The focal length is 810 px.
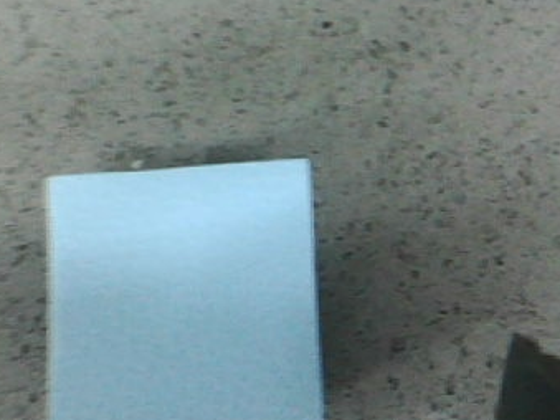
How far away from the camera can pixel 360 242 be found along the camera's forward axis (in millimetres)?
241

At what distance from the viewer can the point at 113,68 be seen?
0.249 meters

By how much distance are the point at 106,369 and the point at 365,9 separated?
5.54 inches

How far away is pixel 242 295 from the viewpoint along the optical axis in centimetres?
17.7

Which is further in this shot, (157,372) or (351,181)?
(351,181)

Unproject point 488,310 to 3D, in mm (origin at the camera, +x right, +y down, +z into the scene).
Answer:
(59, 29, 237)

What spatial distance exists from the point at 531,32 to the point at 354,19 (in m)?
0.052

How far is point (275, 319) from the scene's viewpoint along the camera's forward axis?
0.176 meters

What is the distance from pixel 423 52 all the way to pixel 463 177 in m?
0.040

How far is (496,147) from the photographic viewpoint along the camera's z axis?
0.246 m

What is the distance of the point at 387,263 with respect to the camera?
24.0 cm

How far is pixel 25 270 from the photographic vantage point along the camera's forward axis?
237 millimetres

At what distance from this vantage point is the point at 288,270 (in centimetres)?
17.8

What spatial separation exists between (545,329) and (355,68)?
0.306 feet

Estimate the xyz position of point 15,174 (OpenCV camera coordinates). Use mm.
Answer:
(-81, -11, 242)

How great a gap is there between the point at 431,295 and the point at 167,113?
95 millimetres

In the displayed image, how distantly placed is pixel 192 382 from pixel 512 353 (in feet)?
0.293

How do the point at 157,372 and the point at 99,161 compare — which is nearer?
the point at 157,372

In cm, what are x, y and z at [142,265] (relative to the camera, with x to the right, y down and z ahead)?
(-3.0, 1.2, 17.8)

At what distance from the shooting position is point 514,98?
24.9 cm

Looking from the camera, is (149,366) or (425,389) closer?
(149,366)
